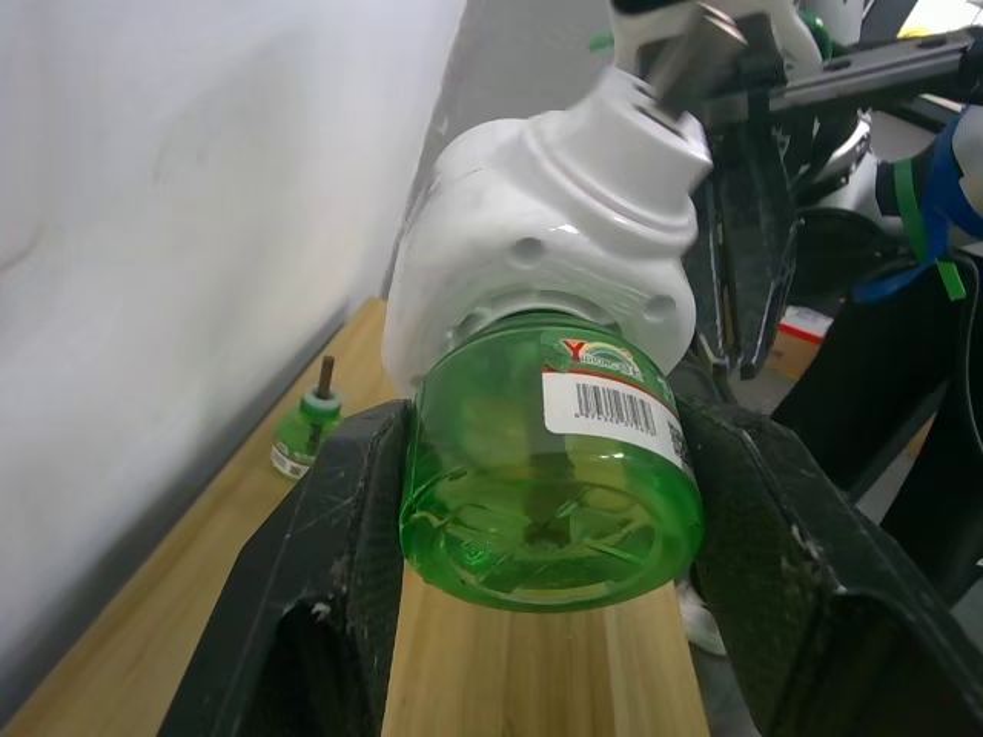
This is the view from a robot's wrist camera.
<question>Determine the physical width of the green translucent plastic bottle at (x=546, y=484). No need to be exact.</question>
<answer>approx. 4 centimetres</answer>
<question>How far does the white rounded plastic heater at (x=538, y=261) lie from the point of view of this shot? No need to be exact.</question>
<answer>approx. 9 centimetres</answer>
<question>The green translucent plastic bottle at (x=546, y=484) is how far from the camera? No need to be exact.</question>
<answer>approx. 7 centimetres</answer>
